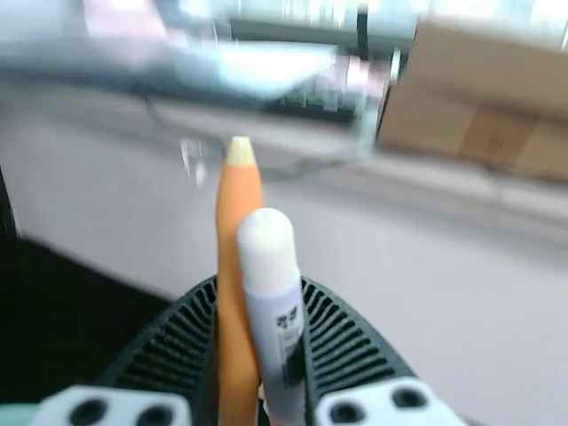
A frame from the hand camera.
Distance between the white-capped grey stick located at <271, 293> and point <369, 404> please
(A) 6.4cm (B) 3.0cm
B
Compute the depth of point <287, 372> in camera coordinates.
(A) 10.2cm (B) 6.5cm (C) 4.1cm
A
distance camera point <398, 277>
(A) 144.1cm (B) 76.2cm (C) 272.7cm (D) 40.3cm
D
